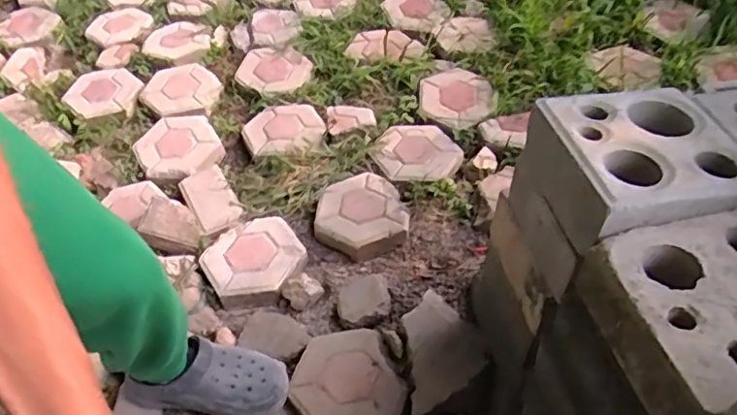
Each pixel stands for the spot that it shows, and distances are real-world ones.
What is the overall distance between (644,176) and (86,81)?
1486 mm

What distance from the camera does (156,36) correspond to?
1732 millimetres

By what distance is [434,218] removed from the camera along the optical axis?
1259 mm

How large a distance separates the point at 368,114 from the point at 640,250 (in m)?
0.95

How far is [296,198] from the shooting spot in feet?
4.24

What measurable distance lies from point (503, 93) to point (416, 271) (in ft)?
1.91

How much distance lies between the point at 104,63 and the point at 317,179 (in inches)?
31.46

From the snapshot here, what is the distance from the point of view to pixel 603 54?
1561 millimetres

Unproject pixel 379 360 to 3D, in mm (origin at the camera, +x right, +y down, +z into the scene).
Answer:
(19, 267, 1005)

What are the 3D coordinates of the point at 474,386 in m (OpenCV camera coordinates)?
(0.183, 0.308, 0.988)

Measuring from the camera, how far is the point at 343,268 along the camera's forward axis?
3.897 feet

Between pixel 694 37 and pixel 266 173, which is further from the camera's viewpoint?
pixel 694 37

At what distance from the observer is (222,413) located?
36.97 inches

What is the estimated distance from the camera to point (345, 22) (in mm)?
1663

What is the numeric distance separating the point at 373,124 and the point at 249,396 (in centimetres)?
73.9

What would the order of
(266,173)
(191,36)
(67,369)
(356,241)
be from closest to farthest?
(67,369) → (356,241) → (266,173) → (191,36)

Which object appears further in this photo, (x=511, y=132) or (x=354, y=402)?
(x=511, y=132)

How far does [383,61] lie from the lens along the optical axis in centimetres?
157.5

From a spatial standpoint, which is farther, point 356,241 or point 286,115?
point 286,115

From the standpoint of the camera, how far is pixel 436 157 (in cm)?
131.1

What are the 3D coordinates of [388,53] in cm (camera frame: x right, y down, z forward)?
(5.6, -43.1, 161.3)

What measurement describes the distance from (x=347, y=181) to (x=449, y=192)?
0.23 m

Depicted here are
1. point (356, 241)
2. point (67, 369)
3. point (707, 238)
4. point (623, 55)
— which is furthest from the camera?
point (623, 55)
